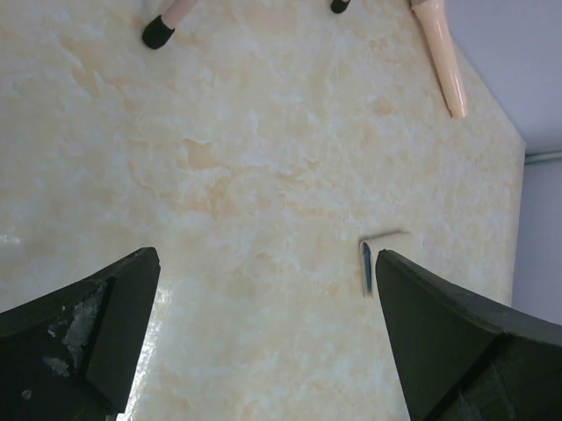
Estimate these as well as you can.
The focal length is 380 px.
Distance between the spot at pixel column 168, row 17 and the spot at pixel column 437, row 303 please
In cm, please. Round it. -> I'd say 31 centimeters.
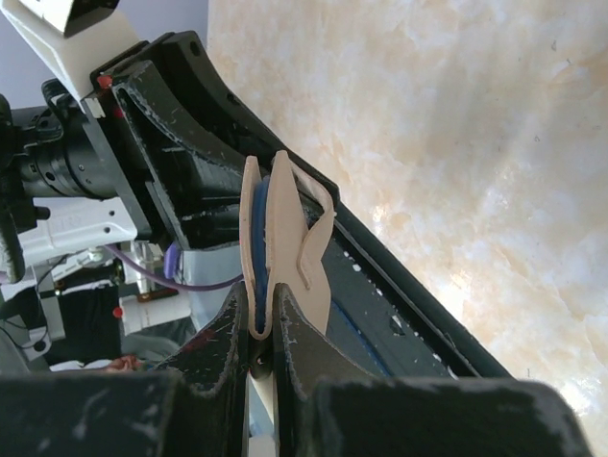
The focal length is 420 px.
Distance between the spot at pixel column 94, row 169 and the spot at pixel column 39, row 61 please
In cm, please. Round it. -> I'd say 52 centimeters.
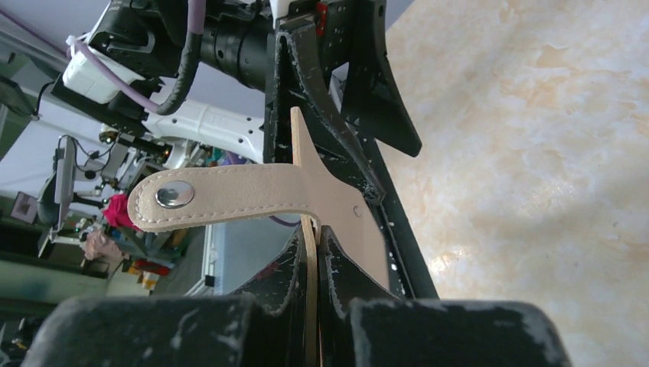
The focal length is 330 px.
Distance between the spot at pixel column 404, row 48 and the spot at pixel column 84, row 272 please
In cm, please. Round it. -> I'd say 588 centimeters.
